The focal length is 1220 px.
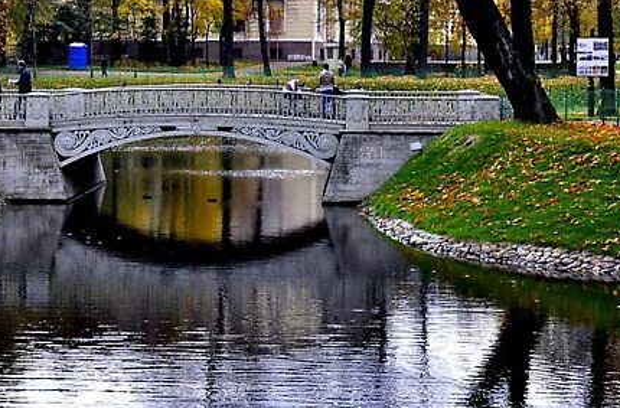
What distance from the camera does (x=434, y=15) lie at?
6434cm

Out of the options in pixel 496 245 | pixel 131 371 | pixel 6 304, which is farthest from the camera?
pixel 496 245

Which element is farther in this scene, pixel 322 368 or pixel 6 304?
pixel 6 304

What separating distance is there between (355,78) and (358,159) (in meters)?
14.3

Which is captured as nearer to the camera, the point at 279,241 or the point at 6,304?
the point at 6,304

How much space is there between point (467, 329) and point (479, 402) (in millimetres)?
4243

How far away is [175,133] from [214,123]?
3.82ft

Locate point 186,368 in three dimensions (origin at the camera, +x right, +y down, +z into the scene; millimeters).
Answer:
(-1596, 2121, 15839)

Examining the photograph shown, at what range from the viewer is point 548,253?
78.8ft

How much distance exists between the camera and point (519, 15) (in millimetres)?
30103

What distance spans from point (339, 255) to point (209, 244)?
333cm

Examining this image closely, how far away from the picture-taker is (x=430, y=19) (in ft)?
216

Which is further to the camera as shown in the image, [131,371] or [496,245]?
[496,245]

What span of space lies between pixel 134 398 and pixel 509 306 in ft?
27.3

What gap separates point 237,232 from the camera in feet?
96.3

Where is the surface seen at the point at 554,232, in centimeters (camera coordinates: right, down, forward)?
(481, 56, 2461)

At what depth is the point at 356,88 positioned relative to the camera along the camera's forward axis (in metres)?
44.3

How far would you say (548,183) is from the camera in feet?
87.6

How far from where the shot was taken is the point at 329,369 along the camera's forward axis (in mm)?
15990

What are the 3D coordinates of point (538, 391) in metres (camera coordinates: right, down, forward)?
(2.73, 2.24, 15.03)

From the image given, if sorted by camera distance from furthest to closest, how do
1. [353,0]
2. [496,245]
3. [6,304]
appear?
[353,0] → [496,245] → [6,304]

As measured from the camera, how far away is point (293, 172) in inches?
1691

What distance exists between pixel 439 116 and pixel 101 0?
3392cm
